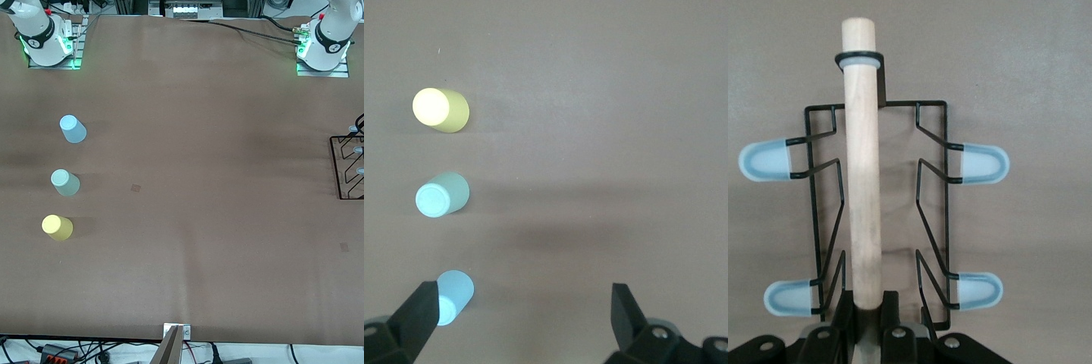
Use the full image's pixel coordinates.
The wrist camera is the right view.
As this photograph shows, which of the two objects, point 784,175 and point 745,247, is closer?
point 784,175

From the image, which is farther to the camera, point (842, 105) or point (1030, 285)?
point (1030, 285)

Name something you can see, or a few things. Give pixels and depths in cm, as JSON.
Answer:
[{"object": "wooden handle", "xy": [862, 161], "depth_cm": 13.0}]

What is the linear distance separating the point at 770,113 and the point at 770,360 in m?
0.24

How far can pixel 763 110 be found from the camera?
29.1cm

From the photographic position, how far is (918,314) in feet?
1.07

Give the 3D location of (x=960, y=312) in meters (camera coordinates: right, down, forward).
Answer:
(0.052, 0.135, 0.329)

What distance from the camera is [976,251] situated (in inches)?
12.65

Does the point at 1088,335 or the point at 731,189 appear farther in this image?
the point at 1088,335

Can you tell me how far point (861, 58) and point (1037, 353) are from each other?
35.2cm

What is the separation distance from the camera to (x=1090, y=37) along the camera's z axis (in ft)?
0.99

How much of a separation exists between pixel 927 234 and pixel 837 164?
0.11 m

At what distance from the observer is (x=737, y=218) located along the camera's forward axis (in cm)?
30.2

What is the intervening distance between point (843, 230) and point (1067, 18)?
0.29 metres

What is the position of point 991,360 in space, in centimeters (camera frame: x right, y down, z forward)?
(2.6, 5.7, 10.0)

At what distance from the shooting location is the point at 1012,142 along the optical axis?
12.18 inches

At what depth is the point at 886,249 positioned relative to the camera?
0.32 m

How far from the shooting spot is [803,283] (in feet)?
0.52
